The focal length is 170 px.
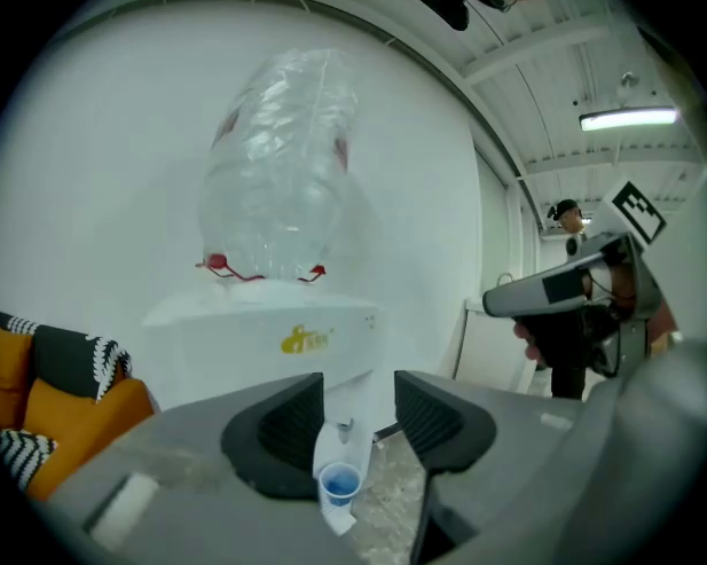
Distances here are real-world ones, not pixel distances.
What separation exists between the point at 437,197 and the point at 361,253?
64.2 cm

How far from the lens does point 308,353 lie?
0.575ft

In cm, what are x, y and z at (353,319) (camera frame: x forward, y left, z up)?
(22.4, 0.0, -4.8)

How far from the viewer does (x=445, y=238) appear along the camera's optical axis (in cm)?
91.7

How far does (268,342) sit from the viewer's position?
0.472 ft

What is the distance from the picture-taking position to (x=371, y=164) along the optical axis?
664 millimetres

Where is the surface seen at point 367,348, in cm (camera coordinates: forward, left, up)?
(24.8, -2.1, -10.0)

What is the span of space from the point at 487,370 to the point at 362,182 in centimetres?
122.2

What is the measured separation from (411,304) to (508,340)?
0.648 m

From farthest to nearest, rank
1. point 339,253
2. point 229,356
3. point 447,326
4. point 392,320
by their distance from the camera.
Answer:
1. point 447,326
2. point 392,320
3. point 339,253
4. point 229,356

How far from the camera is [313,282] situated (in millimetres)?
554

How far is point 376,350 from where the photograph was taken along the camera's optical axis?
0.265 meters

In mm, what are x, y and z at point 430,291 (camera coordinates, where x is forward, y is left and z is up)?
(836, -391, -46)

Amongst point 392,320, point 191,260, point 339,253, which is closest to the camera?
point 191,260

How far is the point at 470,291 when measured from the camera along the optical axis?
41.30 inches

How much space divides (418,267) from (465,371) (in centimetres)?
76.5

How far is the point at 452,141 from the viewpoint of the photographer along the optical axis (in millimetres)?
1029

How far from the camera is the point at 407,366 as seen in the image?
766 mm

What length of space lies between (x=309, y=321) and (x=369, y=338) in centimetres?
11.1

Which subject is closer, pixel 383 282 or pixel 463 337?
pixel 383 282

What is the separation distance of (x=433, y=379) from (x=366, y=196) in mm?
692

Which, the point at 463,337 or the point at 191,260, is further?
the point at 463,337

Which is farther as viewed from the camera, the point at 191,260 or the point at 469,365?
the point at 469,365
